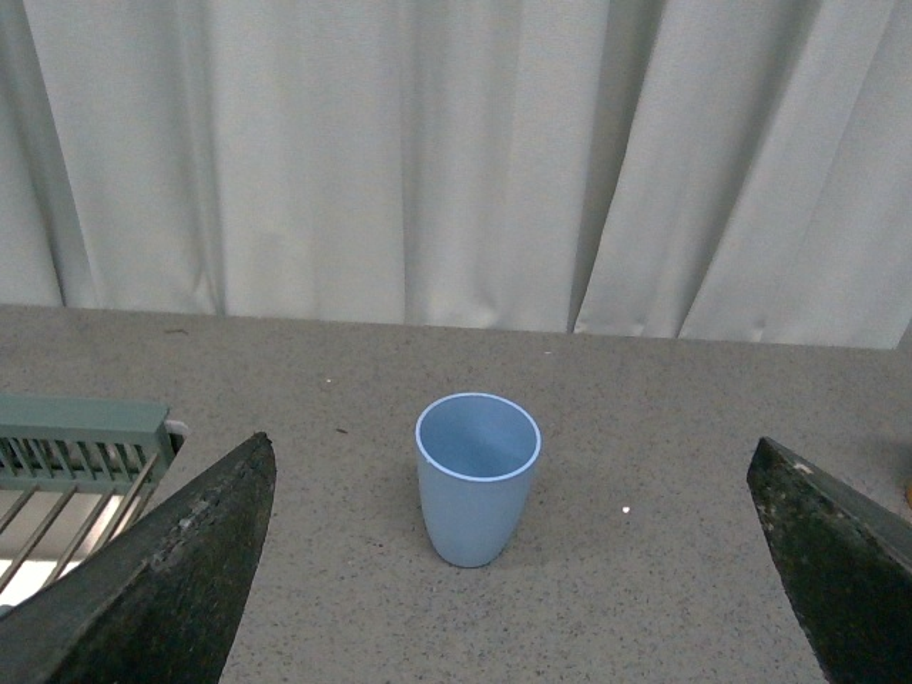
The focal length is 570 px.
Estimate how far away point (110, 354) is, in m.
0.591
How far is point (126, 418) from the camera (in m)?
0.494
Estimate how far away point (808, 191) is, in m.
0.566
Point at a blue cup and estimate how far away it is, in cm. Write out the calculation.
Pixel: (479, 442)
Opposite edges: (478, 394), (478, 566)
Size in the image = 566 - 394 = 172 px
True size ≈ 11.9 cm
Depth = focal length · true size / size in the image = 570 · 11.9 / 172 = 39.4 cm
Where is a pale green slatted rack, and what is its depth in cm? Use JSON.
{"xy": [106, 448], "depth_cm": 49.6}
